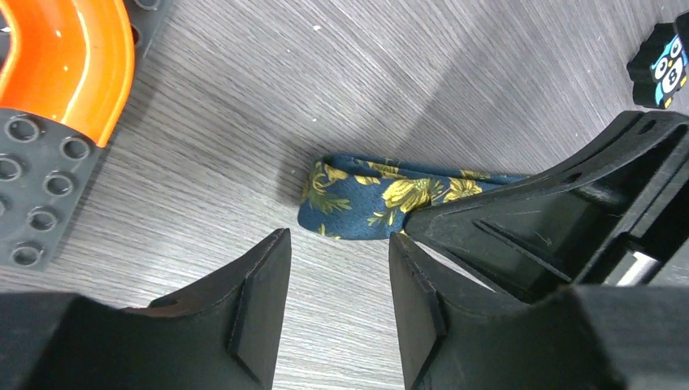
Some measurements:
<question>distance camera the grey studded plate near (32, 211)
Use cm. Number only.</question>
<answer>13</answer>
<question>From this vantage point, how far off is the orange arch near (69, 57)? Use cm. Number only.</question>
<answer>12</answer>
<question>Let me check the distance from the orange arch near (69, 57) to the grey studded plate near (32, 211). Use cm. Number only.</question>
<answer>6</answer>
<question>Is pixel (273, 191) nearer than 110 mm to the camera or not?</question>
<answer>No</answer>
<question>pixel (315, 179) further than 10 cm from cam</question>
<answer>Yes</answer>
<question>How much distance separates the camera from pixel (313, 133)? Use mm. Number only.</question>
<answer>191</answer>
